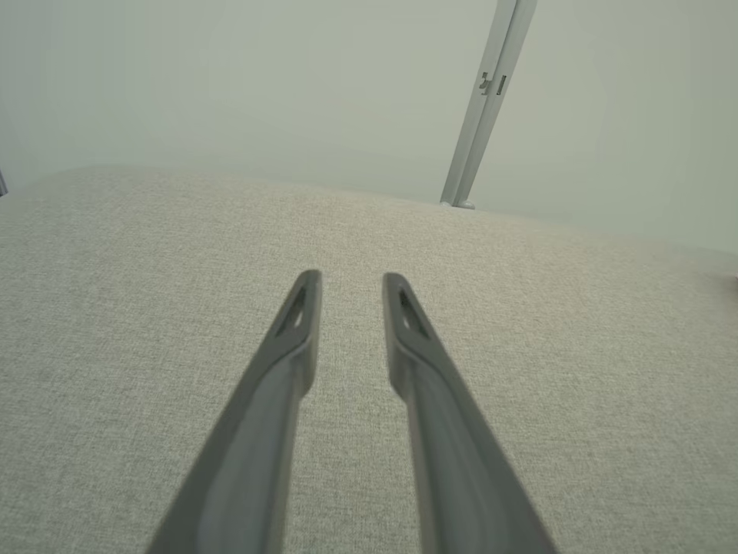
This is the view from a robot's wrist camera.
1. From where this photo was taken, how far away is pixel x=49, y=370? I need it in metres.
It's 0.195 metres away.
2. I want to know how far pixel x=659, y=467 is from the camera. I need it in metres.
0.223 metres from the camera.
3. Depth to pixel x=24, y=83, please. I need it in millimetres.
The depth is 601 millimetres.
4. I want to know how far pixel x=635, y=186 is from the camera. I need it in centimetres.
Pixel x=635, y=186 sits about 82.5 centimetres away.
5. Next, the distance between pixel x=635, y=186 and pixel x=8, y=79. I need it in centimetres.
Roughly 126.2 centimetres in a straight line.
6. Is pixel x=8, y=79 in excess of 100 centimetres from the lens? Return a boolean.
False
